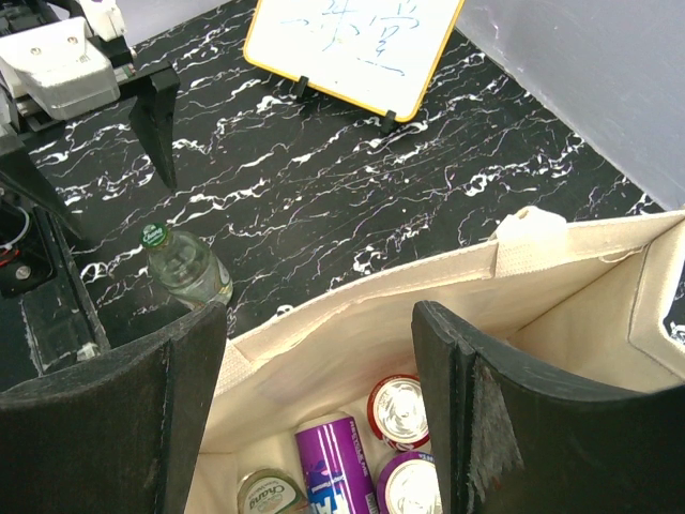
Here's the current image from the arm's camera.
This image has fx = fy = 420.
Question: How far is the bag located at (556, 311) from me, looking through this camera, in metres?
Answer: 0.35

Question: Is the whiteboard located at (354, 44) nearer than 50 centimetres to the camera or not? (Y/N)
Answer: N.

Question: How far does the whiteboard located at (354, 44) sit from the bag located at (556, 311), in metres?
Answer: 0.47

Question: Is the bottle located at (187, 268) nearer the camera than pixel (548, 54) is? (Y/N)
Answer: Y.

